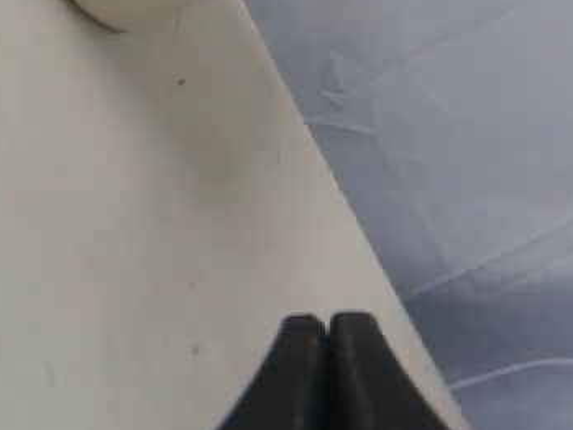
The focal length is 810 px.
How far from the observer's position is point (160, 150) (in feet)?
1.557

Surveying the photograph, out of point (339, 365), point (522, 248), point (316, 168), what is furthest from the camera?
point (522, 248)

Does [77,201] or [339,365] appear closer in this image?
[339,365]

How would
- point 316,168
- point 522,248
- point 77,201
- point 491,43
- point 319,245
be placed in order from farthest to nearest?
point 522,248, point 491,43, point 316,168, point 319,245, point 77,201

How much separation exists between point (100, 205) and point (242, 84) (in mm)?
234

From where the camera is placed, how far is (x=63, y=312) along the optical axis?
0.358 m

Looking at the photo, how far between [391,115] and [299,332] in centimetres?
69.9

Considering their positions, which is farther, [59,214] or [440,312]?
[440,312]

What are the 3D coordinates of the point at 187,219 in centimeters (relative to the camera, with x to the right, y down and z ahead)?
(-5.7, 0.2, 47.3)

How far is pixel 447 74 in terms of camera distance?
76.3 cm

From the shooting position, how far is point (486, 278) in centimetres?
82.4

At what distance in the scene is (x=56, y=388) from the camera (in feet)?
1.114

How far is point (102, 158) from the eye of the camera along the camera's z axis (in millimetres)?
422

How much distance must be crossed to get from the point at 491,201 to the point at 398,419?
73.3 centimetres

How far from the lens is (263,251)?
54.0 cm

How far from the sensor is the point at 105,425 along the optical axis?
355 mm

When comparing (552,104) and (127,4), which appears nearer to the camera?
(127,4)

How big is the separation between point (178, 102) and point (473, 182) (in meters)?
0.378

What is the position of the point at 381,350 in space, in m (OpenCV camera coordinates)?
(0.012, 0.017, 0.102)

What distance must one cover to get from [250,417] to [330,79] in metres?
0.727

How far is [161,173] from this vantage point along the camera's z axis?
0.467m

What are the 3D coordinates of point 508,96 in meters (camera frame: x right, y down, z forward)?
(0.210, -0.113, 0.752)

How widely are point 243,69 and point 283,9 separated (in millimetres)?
187
